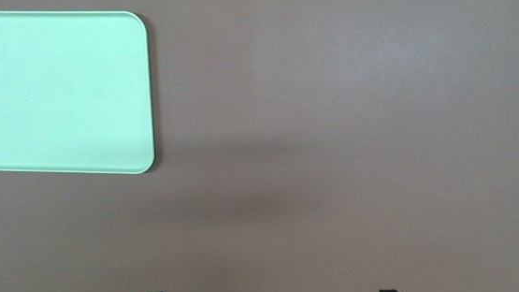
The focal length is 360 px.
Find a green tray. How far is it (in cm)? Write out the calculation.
Pixel: (73, 90)
Opposite edges: (74, 12), (74, 171)
Size in pixels = 171 − 12 = 159 px
Real size ≈ 26.7 cm
Distance = focal length × real size / size in pixels = 360 × 26.7 / 159 = 60.5 cm
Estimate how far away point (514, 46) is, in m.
0.553
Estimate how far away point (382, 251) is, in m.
0.634
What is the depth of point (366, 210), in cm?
62.2
